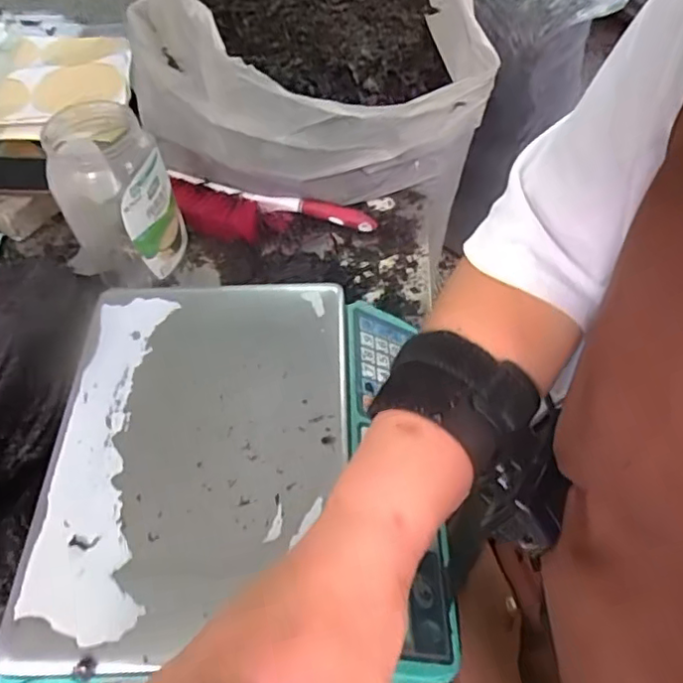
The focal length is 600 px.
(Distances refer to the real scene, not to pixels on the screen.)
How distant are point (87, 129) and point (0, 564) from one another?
52.4 centimetres

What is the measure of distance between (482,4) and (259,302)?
0.81m

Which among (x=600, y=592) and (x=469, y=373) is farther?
(x=469, y=373)

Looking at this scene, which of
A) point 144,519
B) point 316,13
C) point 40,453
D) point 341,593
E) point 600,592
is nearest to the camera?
point 341,593

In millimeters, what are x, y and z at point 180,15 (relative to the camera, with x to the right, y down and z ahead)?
(-226, -458, 845)

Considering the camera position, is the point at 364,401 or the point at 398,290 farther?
the point at 398,290

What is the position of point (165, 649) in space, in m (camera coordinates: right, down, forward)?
(-0.114, 0.200, 0.391)

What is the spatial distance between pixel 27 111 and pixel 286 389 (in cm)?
85.7

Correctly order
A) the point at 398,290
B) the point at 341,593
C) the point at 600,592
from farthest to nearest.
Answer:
1. the point at 398,290
2. the point at 600,592
3. the point at 341,593

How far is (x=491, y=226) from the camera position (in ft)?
1.10

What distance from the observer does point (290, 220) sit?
0.91 meters

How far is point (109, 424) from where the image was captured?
19.50 inches

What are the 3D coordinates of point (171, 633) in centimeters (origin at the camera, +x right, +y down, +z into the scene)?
(-11.2, 19.2, 39.6)

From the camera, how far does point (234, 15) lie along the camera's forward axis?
1.01 metres

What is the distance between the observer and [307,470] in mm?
465

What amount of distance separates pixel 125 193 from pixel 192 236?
0.17m

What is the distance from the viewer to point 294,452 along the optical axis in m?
0.48

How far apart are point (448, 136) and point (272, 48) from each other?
334 millimetres

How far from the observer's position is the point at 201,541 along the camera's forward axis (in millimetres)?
433

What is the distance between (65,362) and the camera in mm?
697

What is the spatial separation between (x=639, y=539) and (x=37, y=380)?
63.4cm

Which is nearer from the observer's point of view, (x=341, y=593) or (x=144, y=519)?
(x=341, y=593)

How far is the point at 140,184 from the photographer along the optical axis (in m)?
0.74
